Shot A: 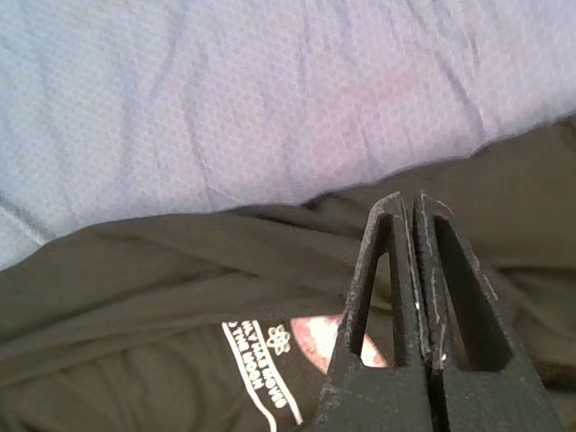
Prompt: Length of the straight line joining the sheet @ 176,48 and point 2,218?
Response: 21.8 centimeters

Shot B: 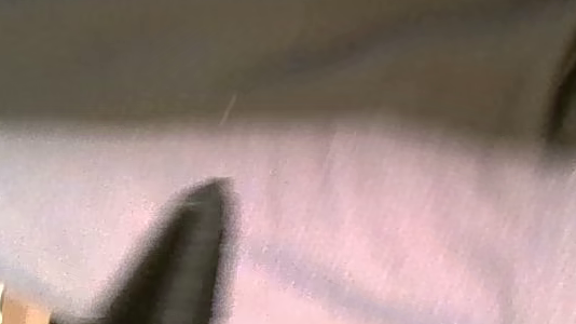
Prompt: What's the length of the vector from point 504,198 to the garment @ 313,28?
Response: It comes to 7.9 centimeters.

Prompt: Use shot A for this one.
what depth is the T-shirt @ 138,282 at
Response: 42.7 centimeters or so.

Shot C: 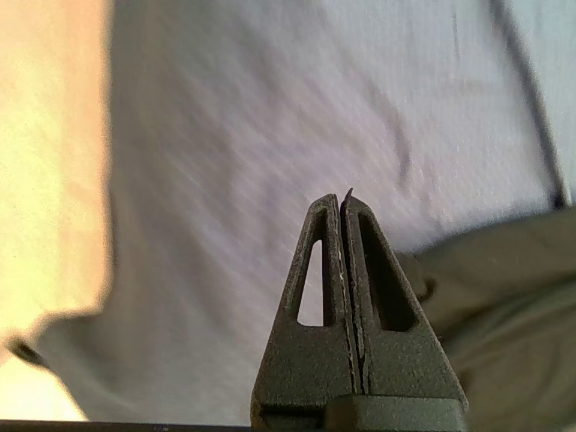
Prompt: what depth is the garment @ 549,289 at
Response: Estimated at 29.1 centimeters.

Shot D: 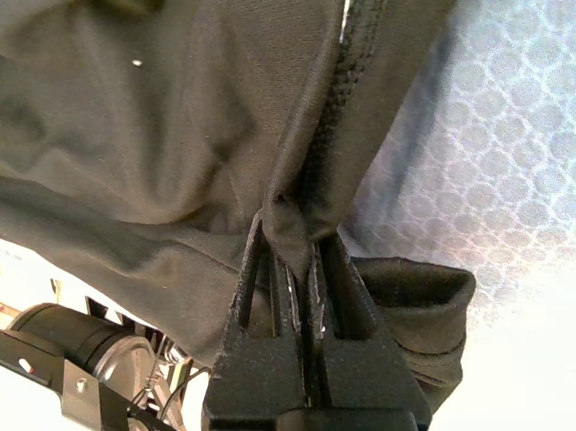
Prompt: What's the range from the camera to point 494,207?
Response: Estimated at 11.1 centimeters.

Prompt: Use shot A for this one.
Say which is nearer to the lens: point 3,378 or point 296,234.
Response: Point 296,234 is nearer the lens.

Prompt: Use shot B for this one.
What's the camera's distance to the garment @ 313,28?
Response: About 21.2 centimeters from the camera.

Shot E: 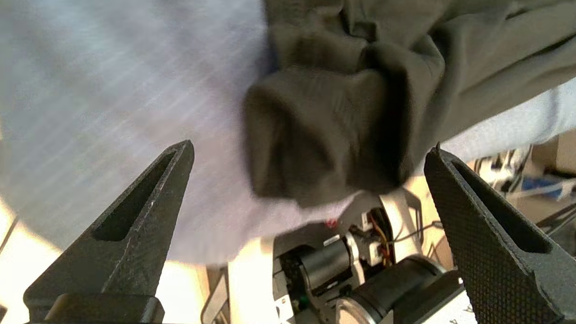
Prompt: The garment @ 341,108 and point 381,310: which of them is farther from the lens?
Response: I'd go with point 381,310.

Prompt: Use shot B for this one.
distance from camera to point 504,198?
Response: Approximately 21.3 centimeters.

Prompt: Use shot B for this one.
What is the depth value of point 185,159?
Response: About 25.8 centimeters.

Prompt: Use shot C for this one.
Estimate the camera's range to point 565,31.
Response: I'd say 30.7 centimeters.

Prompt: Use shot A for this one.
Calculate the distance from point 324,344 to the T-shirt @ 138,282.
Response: About 15.7 centimeters apart.

